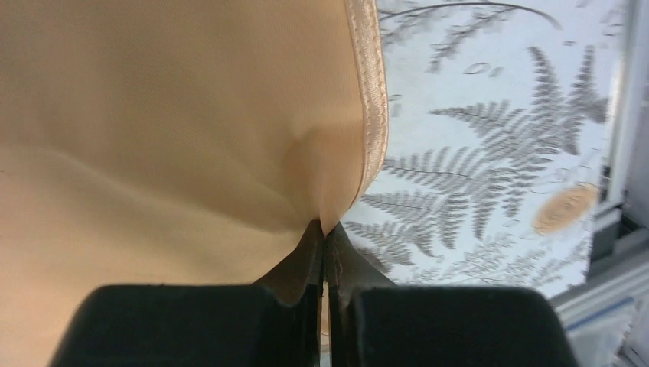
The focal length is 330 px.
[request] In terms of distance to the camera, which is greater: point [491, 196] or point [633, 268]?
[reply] point [633, 268]
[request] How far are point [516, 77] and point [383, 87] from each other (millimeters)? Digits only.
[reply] 58
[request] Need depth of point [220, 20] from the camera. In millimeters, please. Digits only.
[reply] 93
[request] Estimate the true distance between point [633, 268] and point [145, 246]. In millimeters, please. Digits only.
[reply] 380
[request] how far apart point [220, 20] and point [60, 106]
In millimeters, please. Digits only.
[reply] 53
